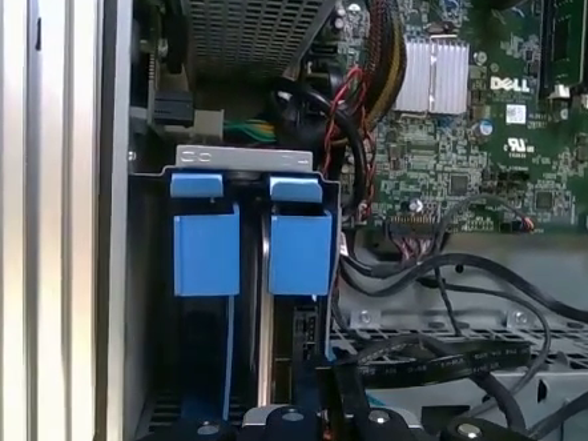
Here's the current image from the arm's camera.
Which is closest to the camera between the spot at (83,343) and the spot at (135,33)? The spot at (135,33)
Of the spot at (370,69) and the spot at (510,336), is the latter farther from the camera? Yes
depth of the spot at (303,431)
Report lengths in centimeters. 10.0 cm
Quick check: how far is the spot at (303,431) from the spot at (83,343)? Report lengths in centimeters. 25.1 cm
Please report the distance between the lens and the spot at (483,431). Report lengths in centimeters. 10.2 cm
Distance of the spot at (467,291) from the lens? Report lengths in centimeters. 33.6 cm
